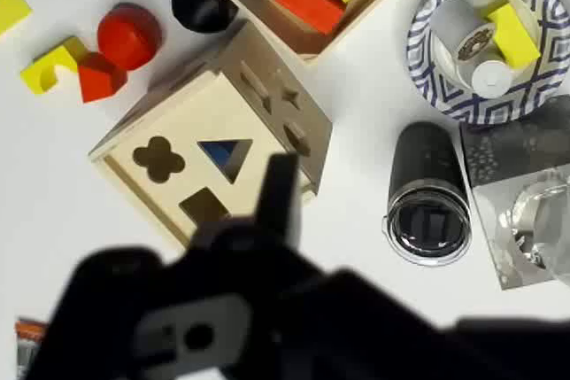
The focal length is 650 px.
Operator: Give your best guess for how wide the black tumbler at pixel x=427, y=214 is. In mm, please. A rough figure will do.
Robot: 65 mm
Operator: What is the distance between the wooden box at pixel x=229, y=112 and the black tumbler at pixel x=427, y=214, measured point to point (mm)? A rough figure will do.
Robot: 183 mm
Operator: Guess how far the black tumbler at pixel x=427, y=214 is from the lens. In mm, please. A rough figure will do.
Robot: 532 mm
Operator: From this vantage point, how far off is the wooden box at pixel x=229, y=112 (mm)? A rough figure will do.
Robot: 540 mm
